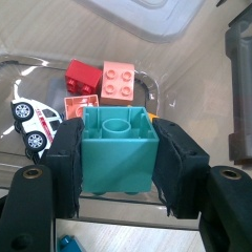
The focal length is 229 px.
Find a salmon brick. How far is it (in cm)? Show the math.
Pixel: (118, 81)
Endpoints: (102, 82), (133, 85)
Apparent size = √((133 − 102)² + (85 − 82)²) = 31 px
Actual size ≈ 3.2 cm
Distance from the camera = focal length × actual size ÷ apparent size = 229 × 3.2 ÷ 31 = 23.6 cm
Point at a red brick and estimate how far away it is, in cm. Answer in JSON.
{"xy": [83, 77], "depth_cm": 21.5}
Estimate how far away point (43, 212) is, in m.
0.057
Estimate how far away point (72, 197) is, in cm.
7.9
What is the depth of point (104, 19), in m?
0.273
